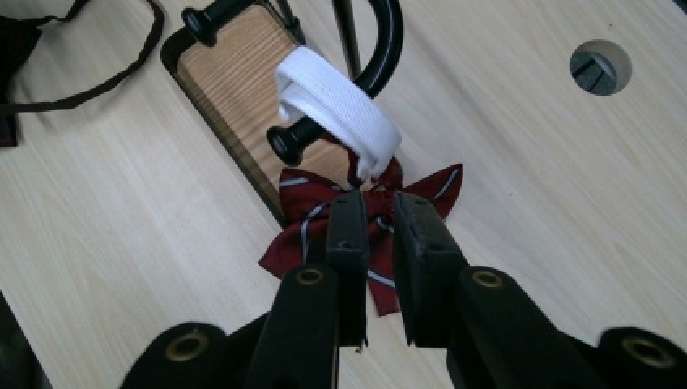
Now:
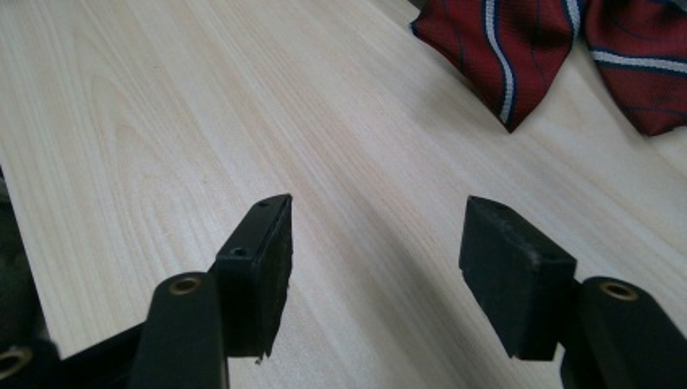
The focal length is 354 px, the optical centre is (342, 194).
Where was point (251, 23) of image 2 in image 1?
[174, 206]
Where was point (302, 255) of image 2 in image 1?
hidden
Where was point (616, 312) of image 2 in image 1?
on the gripper
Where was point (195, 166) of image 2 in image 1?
[144, 307]
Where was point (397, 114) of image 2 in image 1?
[263, 283]
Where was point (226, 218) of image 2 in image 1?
hidden
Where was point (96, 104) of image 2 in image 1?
[69, 256]
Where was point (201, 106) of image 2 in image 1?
[145, 266]
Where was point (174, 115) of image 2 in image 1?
[127, 271]
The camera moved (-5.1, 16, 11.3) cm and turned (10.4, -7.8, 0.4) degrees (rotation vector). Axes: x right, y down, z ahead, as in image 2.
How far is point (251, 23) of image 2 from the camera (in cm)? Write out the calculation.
In image 1: (174, 206)
Lens distortion: small
Corrected for the turn = (174, 206) rotated by (-10.4, 7.8, -0.4) degrees = (227, 270)
Disparity in y = 270 - 23 = 247 px
Pixels from centre = 270 - 194 = 76 px
Depth = (focal length * move down - pixels from centre * move ahead) / disparity = (354 * 16 - 76 * 11.3) / 247 = (5664 - 858.8) / 247 = 4805.2 / 247 = 19.5 cm
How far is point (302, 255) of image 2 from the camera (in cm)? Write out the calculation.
In image 1: hidden, so can't triangulate
Depth ≈ 14.9 cm
